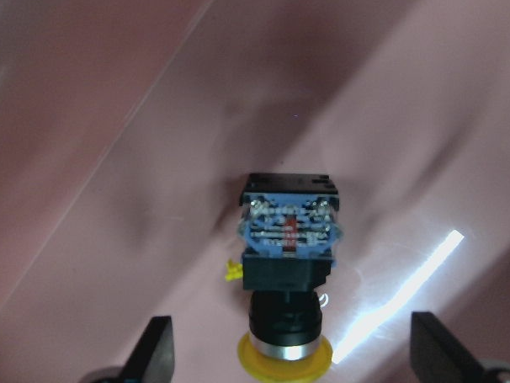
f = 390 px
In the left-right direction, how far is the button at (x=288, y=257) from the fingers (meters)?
0.002 m to the left, more or less.
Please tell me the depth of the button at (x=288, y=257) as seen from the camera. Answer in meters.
Roughly 0.138 m.
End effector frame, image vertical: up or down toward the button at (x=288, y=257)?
Needs to go up.
